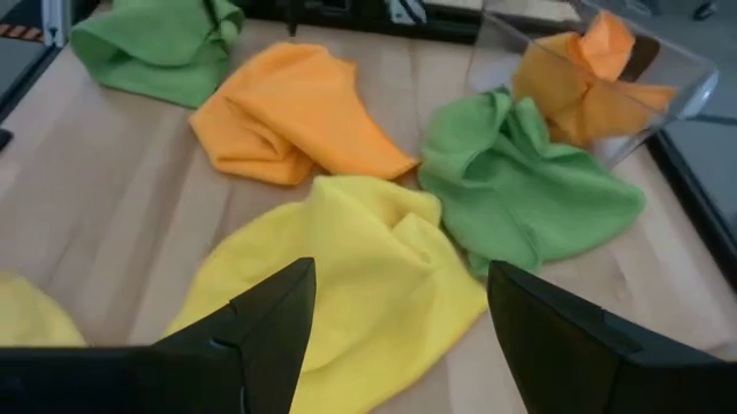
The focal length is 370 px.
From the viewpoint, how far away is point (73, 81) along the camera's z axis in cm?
40.3

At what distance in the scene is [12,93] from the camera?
0.381 m

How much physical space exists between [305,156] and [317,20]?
26.0 centimetres

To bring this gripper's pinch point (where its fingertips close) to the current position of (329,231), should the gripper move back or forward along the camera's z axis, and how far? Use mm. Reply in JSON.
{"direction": "forward", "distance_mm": 143}

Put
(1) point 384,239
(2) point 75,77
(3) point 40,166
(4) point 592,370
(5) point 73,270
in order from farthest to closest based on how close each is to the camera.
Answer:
(2) point 75,77
(3) point 40,166
(5) point 73,270
(1) point 384,239
(4) point 592,370

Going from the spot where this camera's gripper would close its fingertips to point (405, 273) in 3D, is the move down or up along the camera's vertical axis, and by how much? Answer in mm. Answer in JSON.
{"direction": "down", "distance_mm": 24}

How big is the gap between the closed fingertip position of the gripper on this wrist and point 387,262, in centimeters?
14.0

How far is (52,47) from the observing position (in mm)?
430

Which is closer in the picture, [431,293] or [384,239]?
[384,239]

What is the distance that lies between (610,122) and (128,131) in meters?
0.493

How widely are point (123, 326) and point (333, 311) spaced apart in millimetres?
154

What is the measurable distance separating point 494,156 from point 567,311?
329mm

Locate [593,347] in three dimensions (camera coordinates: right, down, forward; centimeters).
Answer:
(3.8, 2.4, 6.3)

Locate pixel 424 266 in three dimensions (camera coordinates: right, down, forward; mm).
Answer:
(35, 38, 245)

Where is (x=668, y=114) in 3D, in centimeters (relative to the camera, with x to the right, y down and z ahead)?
(28.7, -9.1, 35.7)

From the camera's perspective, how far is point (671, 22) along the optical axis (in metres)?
2.621

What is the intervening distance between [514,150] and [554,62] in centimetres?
10.7

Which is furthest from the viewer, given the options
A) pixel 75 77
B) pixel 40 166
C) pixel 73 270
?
pixel 75 77

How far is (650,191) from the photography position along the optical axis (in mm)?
423

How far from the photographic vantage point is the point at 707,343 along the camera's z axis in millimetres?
324

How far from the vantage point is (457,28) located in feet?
1.773

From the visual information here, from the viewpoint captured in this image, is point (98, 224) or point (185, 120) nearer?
point (98, 224)

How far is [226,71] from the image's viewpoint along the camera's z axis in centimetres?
44.6

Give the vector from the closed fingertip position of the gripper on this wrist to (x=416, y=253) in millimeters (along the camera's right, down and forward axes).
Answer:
(19, 11, 138)

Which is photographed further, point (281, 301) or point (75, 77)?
point (75, 77)

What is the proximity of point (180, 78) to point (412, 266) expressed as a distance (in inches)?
13.36

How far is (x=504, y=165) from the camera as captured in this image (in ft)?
1.246
